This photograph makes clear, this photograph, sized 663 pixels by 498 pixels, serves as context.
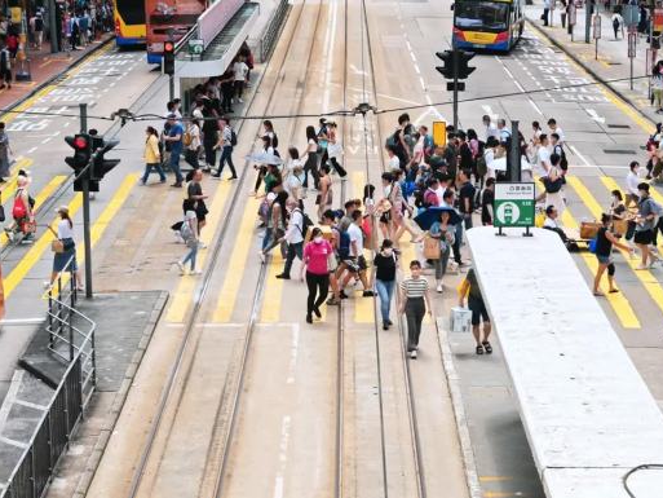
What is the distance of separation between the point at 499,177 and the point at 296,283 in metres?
6.73

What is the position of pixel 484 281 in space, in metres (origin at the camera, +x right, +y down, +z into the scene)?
(1.93, 0.41, 22.49)

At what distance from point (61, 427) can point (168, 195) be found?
1704 centimetres

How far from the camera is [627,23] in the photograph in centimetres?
6492

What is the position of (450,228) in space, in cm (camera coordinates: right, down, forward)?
(206, -36, 3074)

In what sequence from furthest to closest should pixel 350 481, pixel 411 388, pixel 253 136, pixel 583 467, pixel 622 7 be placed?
pixel 622 7, pixel 253 136, pixel 411 388, pixel 350 481, pixel 583 467

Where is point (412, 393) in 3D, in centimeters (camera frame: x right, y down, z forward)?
(114, 202, 2478)

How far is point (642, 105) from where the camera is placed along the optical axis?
5266 cm

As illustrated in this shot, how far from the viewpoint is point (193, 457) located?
22.2 meters

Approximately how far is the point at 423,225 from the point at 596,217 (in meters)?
7.10

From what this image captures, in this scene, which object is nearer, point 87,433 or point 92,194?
point 87,433

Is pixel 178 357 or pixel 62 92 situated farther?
pixel 62 92

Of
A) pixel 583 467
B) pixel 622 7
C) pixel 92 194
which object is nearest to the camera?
pixel 583 467

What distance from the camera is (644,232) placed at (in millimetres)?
31865

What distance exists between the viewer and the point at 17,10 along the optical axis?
63.0 metres

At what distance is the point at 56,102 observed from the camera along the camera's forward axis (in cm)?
5246

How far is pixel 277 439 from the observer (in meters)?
22.8

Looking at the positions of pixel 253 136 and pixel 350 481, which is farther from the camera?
pixel 253 136

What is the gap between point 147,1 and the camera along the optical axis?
5859 cm

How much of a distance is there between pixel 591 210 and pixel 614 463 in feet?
69.0

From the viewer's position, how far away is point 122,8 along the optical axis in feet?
210

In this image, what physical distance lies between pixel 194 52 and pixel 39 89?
10.6 meters

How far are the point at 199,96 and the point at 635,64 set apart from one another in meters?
22.8
